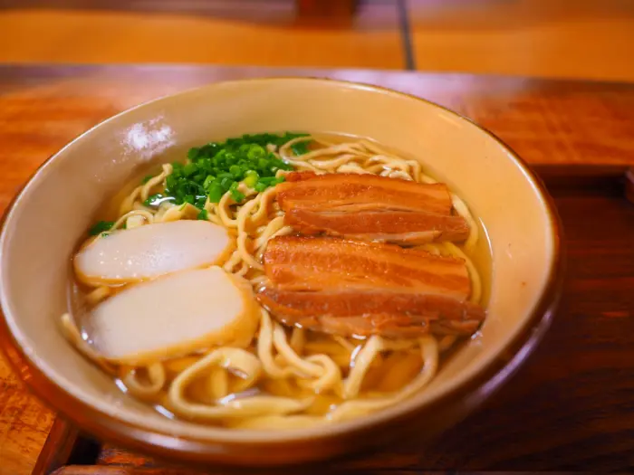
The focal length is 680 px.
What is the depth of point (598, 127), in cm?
37.5
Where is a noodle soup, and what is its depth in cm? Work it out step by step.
Location: (279, 281)
Endpoints: (62, 318), (489, 260)
Apparent size = sqrt((489 - 62)^2 + (318 - 260)^2) = 431 px
Physical size ≈ 16.4 cm
Distance from the camera = focal length * physical size / apparent size = 680 * 16.4 / 431 = 25.9 cm
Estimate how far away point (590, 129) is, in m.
0.373
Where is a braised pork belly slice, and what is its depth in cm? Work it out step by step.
Location: (372, 311)
Endpoints: (258, 299), (483, 318)
Apparent size = sqrt((483 - 258)^2 + (318 - 299)^2) = 226 px
Physical size ≈ 8.2 cm
Distance from the camera = focal length * physical size / apparent size = 680 * 8.2 / 226 = 24.7 cm
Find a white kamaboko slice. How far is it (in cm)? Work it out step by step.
Location: (175, 317)
Endpoints: (91, 333), (254, 300)
Apparent size = sqrt((254 - 91)^2 + (333 - 300)^2) = 166 px
Physical size ≈ 6.1 cm
Distance from the camera = focal length * physical size / apparent size = 680 * 6.1 / 166 = 25.0 cm
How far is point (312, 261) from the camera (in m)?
0.264
